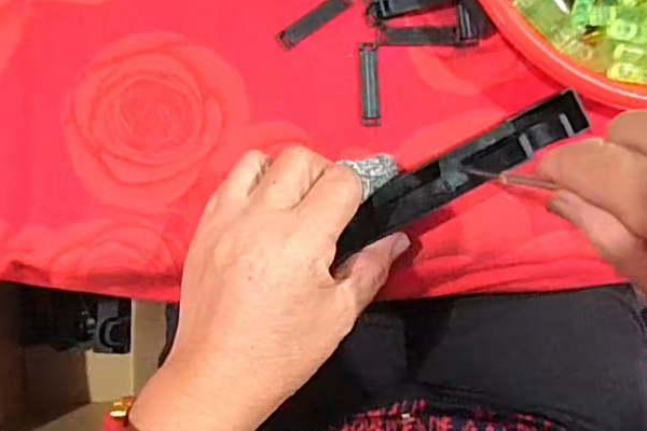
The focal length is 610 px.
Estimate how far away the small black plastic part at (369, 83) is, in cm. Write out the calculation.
Endpoints: (367, 42), (371, 126)
Real span ≈ 4.6 cm
Apparent span = sqrt((371 - 367)^2 + (126 - 42)^2) = 84 px
Distance from the camera = focal length * real span / apparent span = 610 * 4.6 / 84 = 33.4 cm
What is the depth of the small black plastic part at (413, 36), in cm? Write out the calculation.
Endpoints: (376, 36), (459, 36)
Real span ≈ 4.5 cm
Apparent span = 459 - 376 = 83 px
Distance from the camera = focal length * real span / apparent span = 610 * 4.5 / 83 = 33.1 cm
